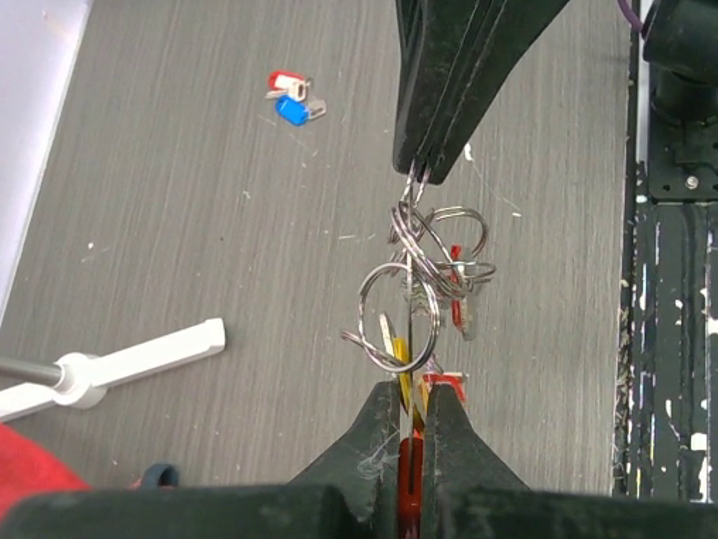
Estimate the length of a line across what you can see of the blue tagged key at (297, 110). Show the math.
Actual size ~ 5.3 cm
Edges: (276, 108), (321, 114)
Size in pixels = sqrt((321 - 276)**2 + (114 - 108)**2) = 45 px
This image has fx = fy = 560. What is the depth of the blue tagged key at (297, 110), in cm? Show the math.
Distance from the camera = focal length * actual size / size in pixels = 560 * 5.3 / 45 = 66.0 cm
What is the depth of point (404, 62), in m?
0.137
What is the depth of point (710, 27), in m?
0.374
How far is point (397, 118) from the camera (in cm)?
14.0
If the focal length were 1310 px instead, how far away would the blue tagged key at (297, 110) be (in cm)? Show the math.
Distance from the camera = focal length * actual size / size in pixels = 1310 * 5.3 / 45 = 154.3 cm
